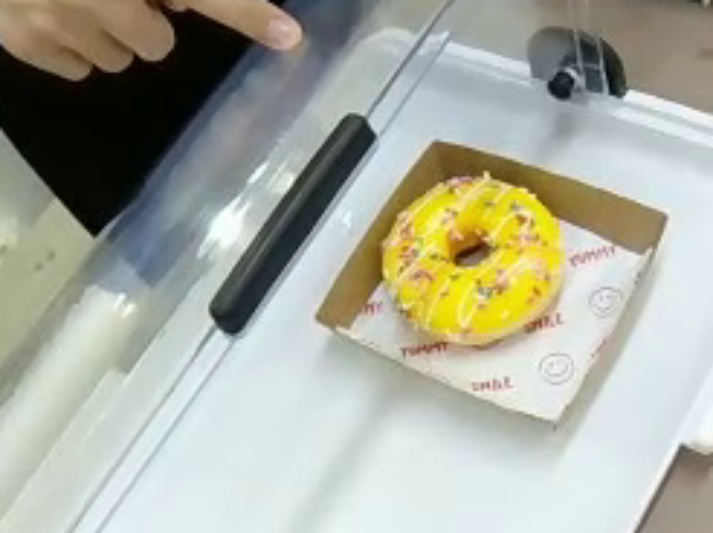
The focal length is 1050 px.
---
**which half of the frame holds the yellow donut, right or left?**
right

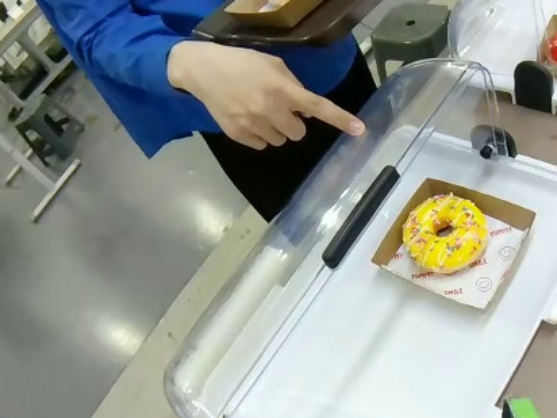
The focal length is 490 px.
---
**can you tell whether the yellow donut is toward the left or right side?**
right

